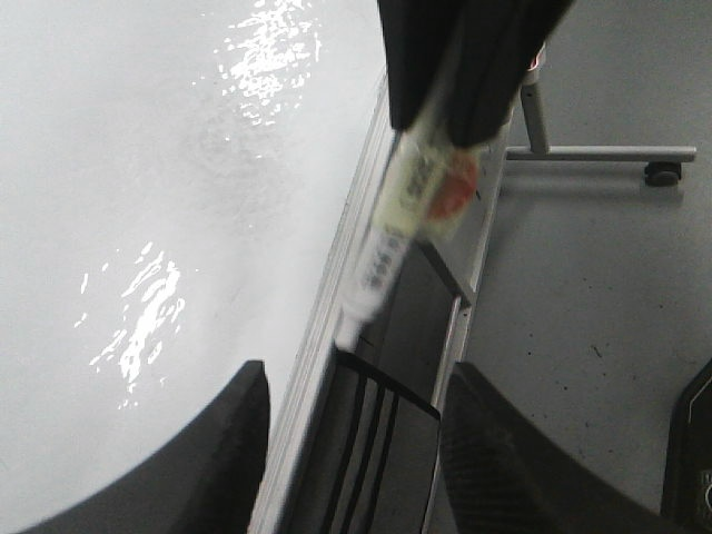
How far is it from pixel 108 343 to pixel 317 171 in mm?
158

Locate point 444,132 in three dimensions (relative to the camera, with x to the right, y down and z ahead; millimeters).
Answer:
(26, -33, 161)

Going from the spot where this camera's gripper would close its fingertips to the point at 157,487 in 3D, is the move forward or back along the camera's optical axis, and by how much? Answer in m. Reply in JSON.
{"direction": "back", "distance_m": 0.047}

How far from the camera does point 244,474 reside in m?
0.09

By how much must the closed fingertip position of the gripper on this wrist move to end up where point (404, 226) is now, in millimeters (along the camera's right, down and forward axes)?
(15, -39, 56)

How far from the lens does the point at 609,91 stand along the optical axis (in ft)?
4.26

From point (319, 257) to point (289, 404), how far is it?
3.54 inches

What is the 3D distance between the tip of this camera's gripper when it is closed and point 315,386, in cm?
21.3

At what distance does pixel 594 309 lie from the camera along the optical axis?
1099 mm

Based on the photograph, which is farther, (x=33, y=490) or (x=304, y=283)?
(x=304, y=283)

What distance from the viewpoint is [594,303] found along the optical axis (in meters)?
1.10

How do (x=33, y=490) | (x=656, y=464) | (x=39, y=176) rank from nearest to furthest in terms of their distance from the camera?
(x=33, y=490)
(x=39, y=176)
(x=656, y=464)

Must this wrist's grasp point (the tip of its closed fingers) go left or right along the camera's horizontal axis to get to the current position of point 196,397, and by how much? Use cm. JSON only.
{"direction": "left", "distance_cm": 8.6}

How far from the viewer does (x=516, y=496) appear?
70 mm

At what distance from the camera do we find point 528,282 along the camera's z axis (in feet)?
3.85

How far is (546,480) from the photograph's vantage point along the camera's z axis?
2.85 inches

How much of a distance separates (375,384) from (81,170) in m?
0.30

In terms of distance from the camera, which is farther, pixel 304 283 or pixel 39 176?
pixel 304 283

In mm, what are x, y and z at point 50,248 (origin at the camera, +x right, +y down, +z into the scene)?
(-154, 2, 278)

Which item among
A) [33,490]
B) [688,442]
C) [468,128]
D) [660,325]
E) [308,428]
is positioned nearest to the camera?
[468,128]

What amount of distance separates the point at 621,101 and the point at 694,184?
0.871 ft

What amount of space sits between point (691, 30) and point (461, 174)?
4.674 feet

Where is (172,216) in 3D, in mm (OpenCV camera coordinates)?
(-103, -16, 309)

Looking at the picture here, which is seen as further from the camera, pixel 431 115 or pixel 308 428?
pixel 308 428

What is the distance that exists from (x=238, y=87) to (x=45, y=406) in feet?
0.67

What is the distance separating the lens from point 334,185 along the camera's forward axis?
1.178 feet

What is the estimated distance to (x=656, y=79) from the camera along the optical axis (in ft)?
4.16
